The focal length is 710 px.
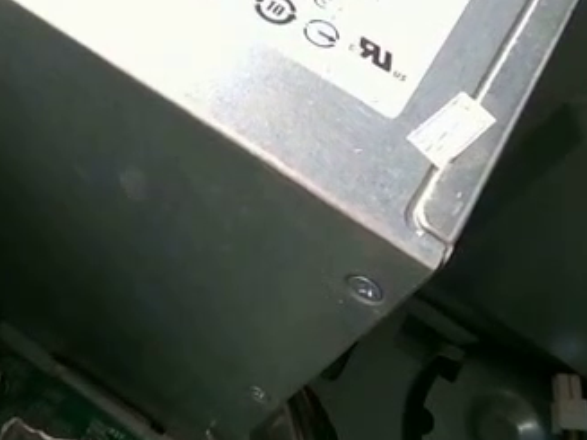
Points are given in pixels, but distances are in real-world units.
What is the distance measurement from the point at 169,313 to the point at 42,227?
0.04 meters

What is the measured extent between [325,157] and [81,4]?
4.3 centimetres

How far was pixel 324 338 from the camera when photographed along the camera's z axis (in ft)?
0.42

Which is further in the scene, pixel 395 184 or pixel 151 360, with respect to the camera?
pixel 151 360

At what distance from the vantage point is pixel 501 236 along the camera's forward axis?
23.2 centimetres

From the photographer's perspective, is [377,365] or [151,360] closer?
[151,360]

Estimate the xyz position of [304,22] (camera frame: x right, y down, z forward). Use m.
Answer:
(0.001, -0.031, 0.114)

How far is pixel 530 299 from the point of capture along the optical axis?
24.7 cm

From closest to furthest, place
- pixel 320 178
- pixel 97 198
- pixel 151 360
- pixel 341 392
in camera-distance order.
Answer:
pixel 320 178 < pixel 97 198 < pixel 151 360 < pixel 341 392

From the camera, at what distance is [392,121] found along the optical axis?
4.31 inches

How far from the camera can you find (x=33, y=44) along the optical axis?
4.18 inches

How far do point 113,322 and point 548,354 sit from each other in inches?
6.41

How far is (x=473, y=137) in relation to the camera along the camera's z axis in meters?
0.11

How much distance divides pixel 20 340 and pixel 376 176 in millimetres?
160

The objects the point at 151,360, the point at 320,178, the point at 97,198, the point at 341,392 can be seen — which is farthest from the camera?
the point at 341,392

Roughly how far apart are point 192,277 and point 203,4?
0.169 feet

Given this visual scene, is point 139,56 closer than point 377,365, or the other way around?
point 139,56

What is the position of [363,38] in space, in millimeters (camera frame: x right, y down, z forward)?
(11, -29, 116)

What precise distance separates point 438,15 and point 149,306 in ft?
0.27

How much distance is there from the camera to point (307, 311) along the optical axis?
0.12 metres

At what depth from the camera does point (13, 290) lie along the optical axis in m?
0.20

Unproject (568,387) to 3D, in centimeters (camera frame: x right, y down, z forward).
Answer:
(9.5, 5.9, 26.1)

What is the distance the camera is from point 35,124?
124mm
